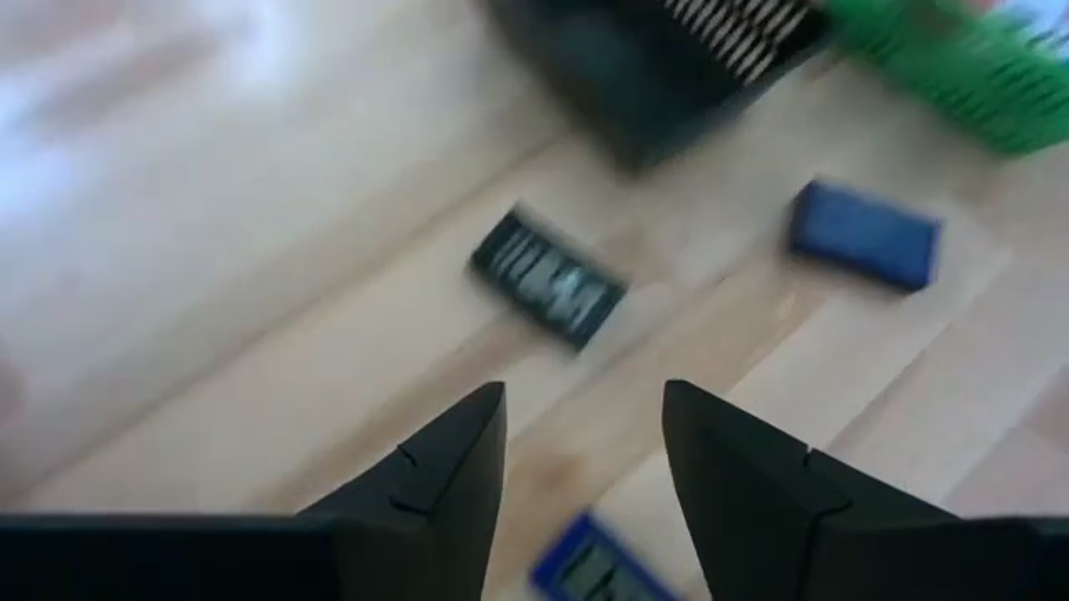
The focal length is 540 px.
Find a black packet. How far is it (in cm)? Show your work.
Pixel: (547, 277)
Endpoints: (488, 237), (603, 320)
Size in pixels = √((603 − 488)² + (320 − 237)²) = 142 px
Actual size ≈ 6.1 cm
Depth = focal length × actual size ÷ size in pixels = 540 × 6.1 ÷ 142 = 23.2 cm
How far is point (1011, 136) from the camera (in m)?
0.255
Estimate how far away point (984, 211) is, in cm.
26.6
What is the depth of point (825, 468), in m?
0.068
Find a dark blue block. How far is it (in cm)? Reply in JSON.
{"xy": [864, 236], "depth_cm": 24.1}
